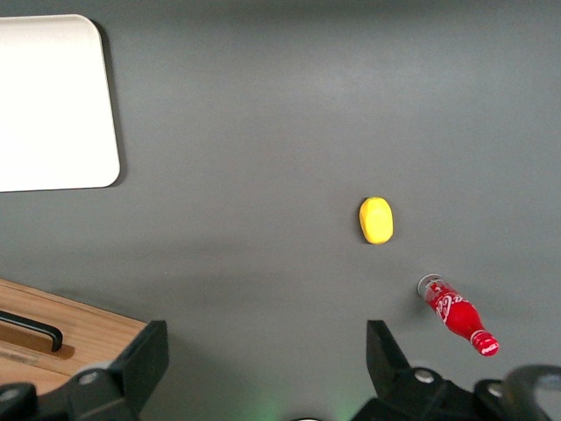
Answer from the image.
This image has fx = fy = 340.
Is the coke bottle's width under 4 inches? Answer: yes
